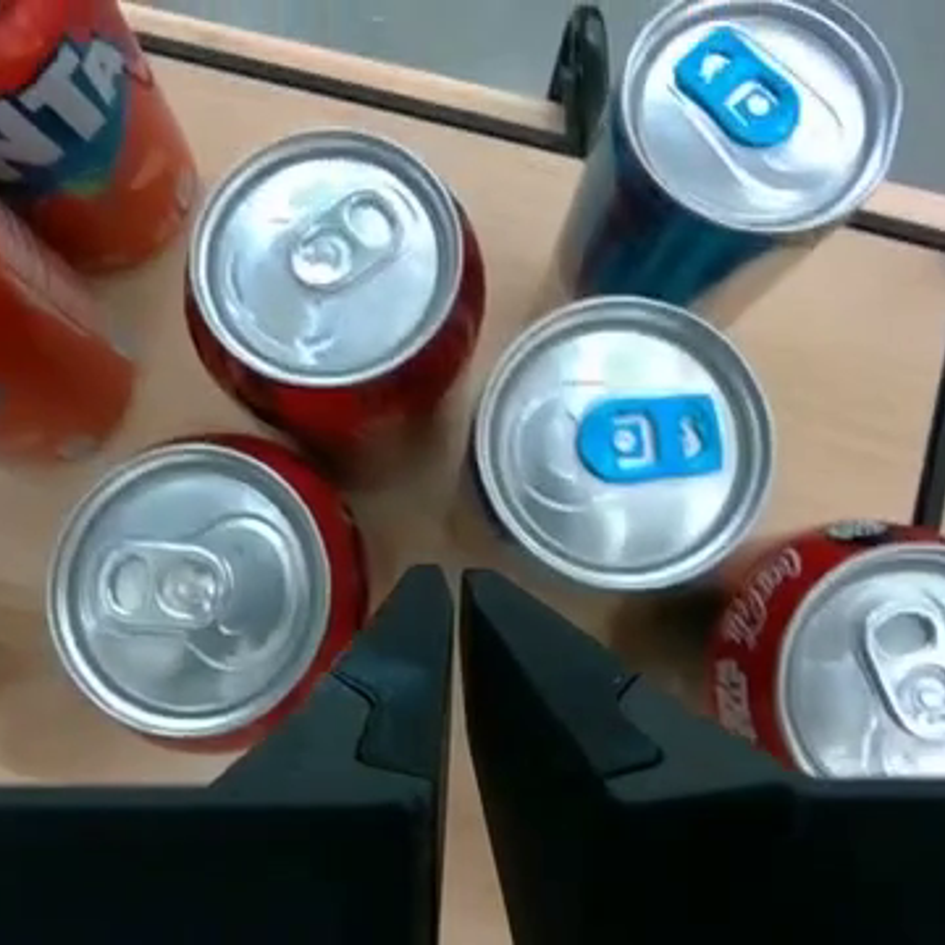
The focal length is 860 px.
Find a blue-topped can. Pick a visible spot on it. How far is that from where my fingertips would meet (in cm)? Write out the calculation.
Where the fingertips would meet: at (473, 611), depth ≈ 10.9 cm
Blue-topped can: at (746, 135), depth ≈ 15.5 cm
Ahead = object depth - fingertip depth = 15.5 - 10.9 = 4.6 cm
Right of the fingertips ≈ 5.4 cm
Down from the fingertips ≈ -7.9 cm
Total distance = sqrt(ahead^2 + right^2 + down^2) = sqrt(4.6^2 + 5.4^2 + (-7.9)^2) = 10.6 cm
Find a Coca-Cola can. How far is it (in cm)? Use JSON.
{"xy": [893, 654], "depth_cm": 15.2}
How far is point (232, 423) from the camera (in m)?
0.288
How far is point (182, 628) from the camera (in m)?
0.158
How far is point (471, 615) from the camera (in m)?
0.093
